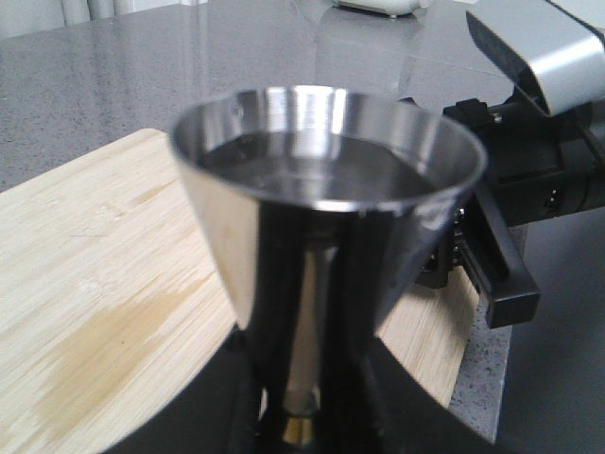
Prompt: What's the distance to point (374, 379) from the camera position?
Response: approximately 7.5 cm

Prompt: How far into the scene is point (234, 319), counting from the camera?
Response: approximately 22.1 cm

Prompt: In the actual world, point (228, 57) is how far from point (195, 263)?
Response: approximately 43.5 cm

Prompt: What distance separates point (250, 108) from the camera?
Response: approximately 8.8 cm

